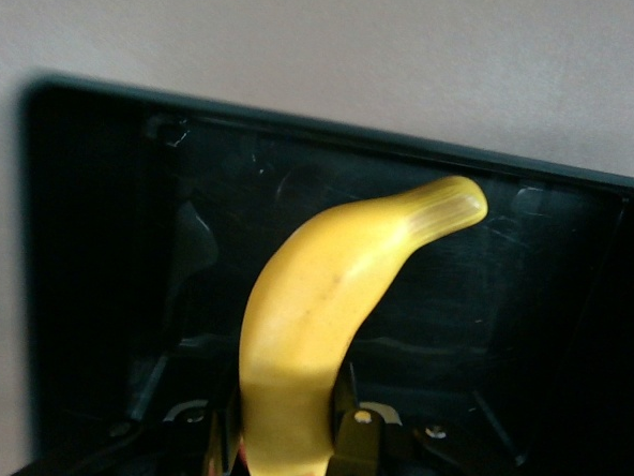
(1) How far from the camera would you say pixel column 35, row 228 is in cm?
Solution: 16 cm.
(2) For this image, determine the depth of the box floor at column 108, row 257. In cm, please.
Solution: 23 cm.
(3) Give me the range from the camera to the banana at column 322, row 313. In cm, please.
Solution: 13 cm.
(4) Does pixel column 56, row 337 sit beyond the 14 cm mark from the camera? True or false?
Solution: True.
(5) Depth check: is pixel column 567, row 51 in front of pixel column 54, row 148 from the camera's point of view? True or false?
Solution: False.
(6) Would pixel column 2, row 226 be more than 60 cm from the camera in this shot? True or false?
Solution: False.
